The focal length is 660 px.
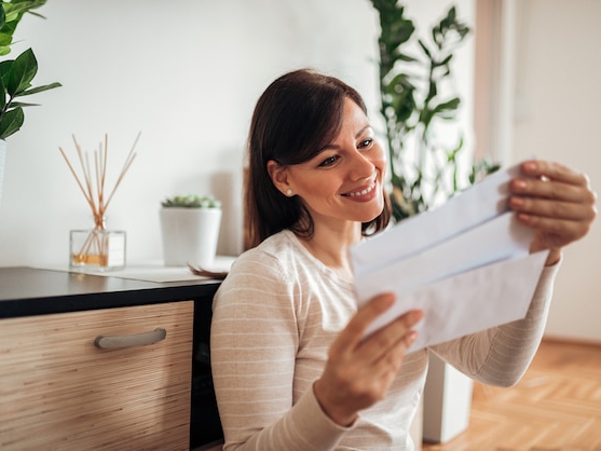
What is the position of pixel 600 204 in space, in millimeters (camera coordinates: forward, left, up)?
(4431, -2026, 142)

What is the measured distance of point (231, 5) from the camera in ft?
6.96

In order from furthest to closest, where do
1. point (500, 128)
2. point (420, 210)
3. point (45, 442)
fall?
1. point (500, 128)
2. point (420, 210)
3. point (45, 442)

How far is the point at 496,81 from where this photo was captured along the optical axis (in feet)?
15.0

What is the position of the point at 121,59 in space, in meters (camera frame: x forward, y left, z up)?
(1.76, 0.48, 0.44)

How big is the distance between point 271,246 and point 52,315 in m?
0.40

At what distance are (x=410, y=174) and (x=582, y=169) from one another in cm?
178

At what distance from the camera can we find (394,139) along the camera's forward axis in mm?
2684

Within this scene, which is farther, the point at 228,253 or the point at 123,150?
the point at 228,253

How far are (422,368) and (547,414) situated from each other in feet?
6.34

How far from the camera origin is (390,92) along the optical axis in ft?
8.37

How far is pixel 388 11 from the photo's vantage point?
250 cm

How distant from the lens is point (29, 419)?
979 millimetres

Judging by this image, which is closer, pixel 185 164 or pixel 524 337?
pixel 524 337

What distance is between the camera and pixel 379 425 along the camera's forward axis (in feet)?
3.76

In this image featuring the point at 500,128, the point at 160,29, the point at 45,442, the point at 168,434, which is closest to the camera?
the point at 45,442

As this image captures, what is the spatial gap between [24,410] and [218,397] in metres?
0.30

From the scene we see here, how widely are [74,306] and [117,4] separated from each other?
102 centimetres

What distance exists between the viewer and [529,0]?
4.67 m

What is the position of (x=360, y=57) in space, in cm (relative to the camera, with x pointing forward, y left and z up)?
(289, -27, 74)

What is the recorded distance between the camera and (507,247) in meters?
0.86

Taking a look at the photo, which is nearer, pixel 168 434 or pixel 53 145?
pixel 168 434

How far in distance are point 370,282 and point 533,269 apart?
0.27 m
